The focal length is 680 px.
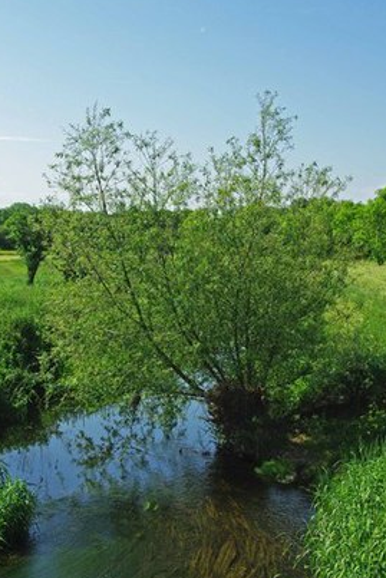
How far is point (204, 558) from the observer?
10.8 meters

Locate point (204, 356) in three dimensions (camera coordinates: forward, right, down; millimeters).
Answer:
(14818, 244, 1464)

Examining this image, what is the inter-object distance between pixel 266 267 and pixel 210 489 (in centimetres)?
466

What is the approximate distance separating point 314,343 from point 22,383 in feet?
28.1

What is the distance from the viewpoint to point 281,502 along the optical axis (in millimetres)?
12900

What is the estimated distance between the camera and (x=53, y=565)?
1056 cm

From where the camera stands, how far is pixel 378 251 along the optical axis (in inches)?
2759

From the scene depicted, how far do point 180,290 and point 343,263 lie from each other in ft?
12.4

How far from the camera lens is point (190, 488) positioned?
13.8m

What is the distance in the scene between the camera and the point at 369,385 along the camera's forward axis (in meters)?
16.1

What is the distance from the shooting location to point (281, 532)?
1157 cm

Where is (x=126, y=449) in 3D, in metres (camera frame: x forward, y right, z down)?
(16.13, -1.57, 3.81)

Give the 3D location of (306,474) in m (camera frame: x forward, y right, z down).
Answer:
(13.82, 2.26, 3.70)

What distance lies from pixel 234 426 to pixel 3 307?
12201 mm

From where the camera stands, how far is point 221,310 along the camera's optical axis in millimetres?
14548

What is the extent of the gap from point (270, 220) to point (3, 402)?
876cm

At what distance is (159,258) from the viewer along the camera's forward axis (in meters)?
14.5

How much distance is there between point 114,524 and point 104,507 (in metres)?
0.86

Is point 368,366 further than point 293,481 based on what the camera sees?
Yes
